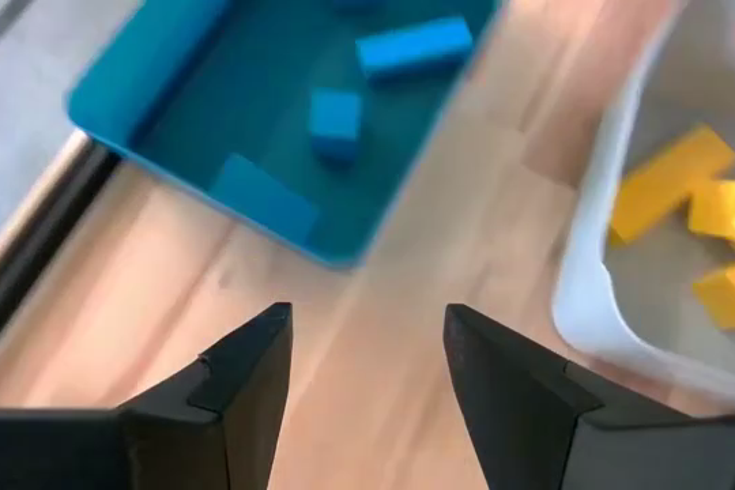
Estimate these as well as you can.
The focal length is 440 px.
The blue block located at [429, 46] lies roughly 243 mm from the fingertips.
Horizontally, the white bin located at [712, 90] is offset from the gripper to the right.
Projected onto the approach axis, the distance from the fingertips to the yellow block located at [658, 185] comes to 156 mm.
Going by the hand-eye camera, the hand must shift toward the white bin up.
In the wrist view, the vertical jog that puts the tool tip in line with the yellow block located at [658, 185] is 3 mm up.
